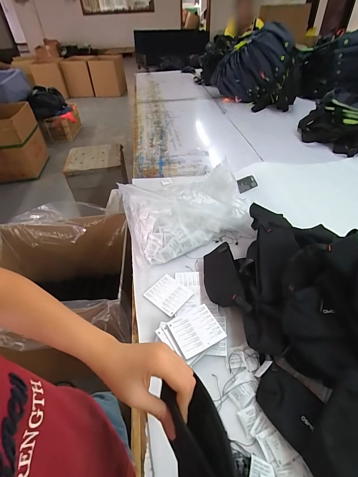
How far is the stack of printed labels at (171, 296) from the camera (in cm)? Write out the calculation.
Edge pixels: (155, 283), (182, 306)
Actual size ≈ 9.1 cm
Size in pixels = √((182 - 155)² + (306 - 283)²) = 35 px
Focal length ≈ 250 px
Distance = focal length × actual size / size in pixels = 250 × 9.1 / 35 = 65.0 cm
